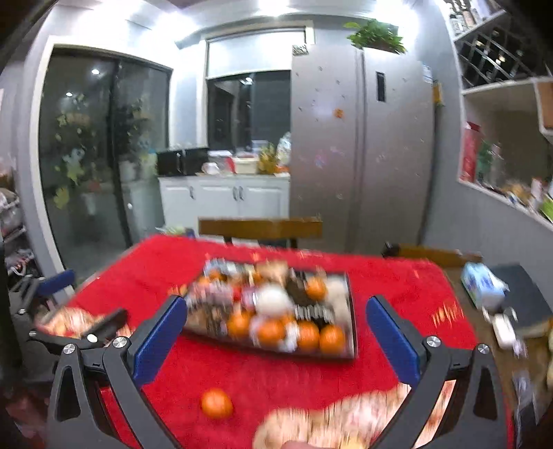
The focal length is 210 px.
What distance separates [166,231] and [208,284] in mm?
1790

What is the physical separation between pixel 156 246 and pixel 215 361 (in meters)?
0.461

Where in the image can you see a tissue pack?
[484, 285]

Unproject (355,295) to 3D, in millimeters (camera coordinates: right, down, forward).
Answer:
(172, 131, 426)

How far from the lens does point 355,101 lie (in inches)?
39.03

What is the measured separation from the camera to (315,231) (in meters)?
0.869

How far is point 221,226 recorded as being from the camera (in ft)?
2.663

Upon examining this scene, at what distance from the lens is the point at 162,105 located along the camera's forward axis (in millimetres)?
1710

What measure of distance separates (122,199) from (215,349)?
6.169 ft

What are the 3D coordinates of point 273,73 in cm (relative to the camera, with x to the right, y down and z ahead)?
(-2.7, -165.8, 172.7)

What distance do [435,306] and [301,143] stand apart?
108.1 centimetres

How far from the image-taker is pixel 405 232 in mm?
1246

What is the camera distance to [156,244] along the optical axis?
0.617 meters

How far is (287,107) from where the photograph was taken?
73.84 inches

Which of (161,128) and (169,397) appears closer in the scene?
(169,397)

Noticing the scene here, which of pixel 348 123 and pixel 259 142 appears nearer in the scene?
pixel 348 123

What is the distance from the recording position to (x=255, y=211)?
1964 mm

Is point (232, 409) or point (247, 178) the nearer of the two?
point (232, 409)

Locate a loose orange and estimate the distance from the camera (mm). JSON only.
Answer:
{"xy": [217, 403], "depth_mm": 194}

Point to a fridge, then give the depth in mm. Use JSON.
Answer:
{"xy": [363, 149], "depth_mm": 1103}
